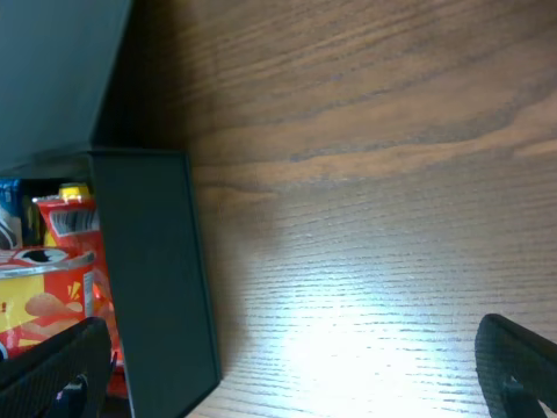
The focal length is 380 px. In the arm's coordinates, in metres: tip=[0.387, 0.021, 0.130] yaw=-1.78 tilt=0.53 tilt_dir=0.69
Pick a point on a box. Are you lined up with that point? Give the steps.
Box: pixel (29, 131)
Going straight down, the gripper lands at: (389, 243)
Offset right in the image ~ -0.216 m
Offset up in the image ~ 0.066 m
Image right, in the arm's axes = (cos(yaw), sin(yaw)) = (cos(-1.78), sin(-1.78)) = (-0.208, -0.978)
Image up, in the arm's axes = (-sin(yaw), cos(yaw)) = (0.978, -0.208)
Move = offset right * image right + offset up * image up = -0.216 * (-0.208, -0.978) + 0.066 * (0.978, -0.208) = (0.109, 0.198) m
Goal = tip + move = (0.387, 0.021) + (0.109, 0.198) = (0.496, 0.219) m
Length of the move = sqrt(0.109**2 + 0.198**2) = 0.226 m
Lined up (within 0.02 m)? 0.226 >= 0.02, so no
